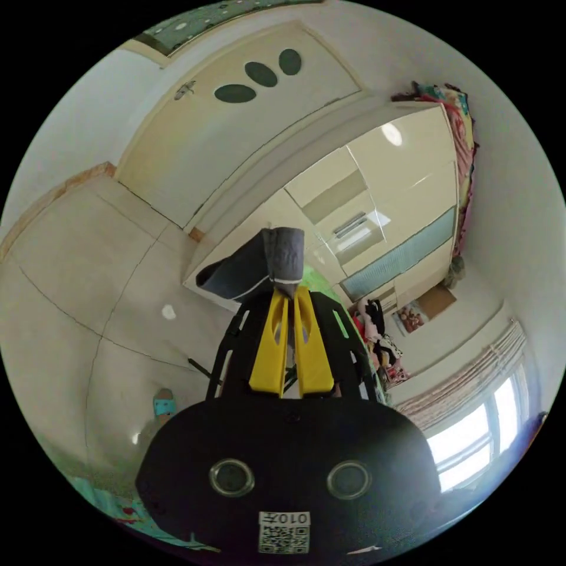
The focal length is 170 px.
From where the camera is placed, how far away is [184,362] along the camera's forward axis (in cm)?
89.9

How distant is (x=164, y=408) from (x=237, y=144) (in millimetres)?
1883

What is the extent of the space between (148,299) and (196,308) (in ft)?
1.268

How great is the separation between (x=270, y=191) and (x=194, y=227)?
106.6 cm

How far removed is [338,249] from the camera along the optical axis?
1179 millimetres

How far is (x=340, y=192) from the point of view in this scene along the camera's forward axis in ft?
2.789

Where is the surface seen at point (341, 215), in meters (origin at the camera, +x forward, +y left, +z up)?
(0.970, -0.370, 0.469)

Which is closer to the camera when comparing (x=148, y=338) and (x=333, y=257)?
(x=148, y=338)

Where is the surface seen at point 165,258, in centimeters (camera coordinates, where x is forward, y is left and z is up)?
(115.5, 98.1, 24.9)

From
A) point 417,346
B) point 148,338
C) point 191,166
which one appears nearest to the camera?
point 148,338

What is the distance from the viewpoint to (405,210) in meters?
0.992

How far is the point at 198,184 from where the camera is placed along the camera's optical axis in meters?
1.208

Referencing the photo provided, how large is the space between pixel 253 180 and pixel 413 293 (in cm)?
248.2

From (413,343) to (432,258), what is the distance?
136.5 cm

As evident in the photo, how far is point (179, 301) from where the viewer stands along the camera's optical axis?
43.38 inches

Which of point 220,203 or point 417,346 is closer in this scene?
point 220,203

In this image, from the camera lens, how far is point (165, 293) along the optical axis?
3.361ft

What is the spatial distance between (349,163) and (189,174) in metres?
1.298

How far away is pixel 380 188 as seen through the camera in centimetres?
84.9

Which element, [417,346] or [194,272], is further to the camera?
[417,346]

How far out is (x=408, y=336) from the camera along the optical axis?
2142 mm

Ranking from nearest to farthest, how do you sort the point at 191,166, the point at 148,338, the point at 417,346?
the point at 148,338
the point at 191,166
the point at 417,346

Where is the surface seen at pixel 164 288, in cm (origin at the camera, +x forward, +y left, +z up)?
(104.0, 87.9, 0.0)
